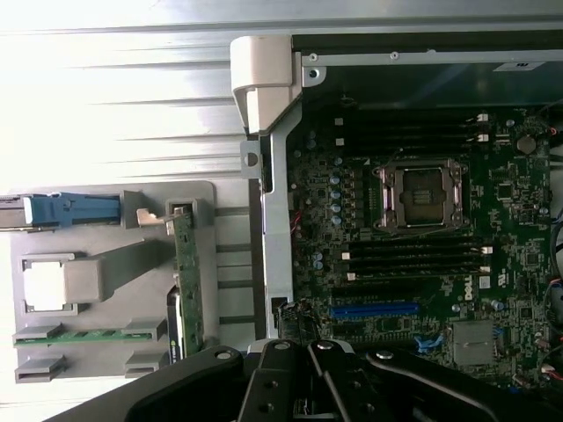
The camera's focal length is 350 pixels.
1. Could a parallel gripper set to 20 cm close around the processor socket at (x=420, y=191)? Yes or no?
yes
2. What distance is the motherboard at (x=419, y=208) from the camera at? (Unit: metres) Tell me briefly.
The motherboard at (x=419, y=208) appears at a camera distance of 0.361 m.
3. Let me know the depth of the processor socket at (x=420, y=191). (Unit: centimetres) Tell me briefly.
From where the picture was taken, the processor socket at (x=420, y=191) is about 36.1 cm away.
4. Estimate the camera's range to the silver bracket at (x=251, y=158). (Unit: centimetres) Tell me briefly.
The camera sees the silver bracket at (x=251, y=158) at a depth of 22.6 cm.
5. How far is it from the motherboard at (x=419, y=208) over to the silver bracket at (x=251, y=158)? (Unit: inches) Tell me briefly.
The 3D distance between the motherboard at (x=419, y=208) and the silver bracket at (x=251, y=158) comes to 8.4 in.
